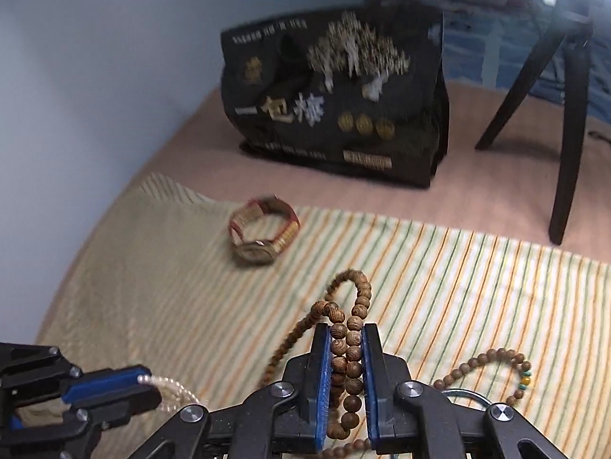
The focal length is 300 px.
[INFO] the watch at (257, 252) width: 2 inches
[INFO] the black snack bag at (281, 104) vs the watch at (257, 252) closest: the watch
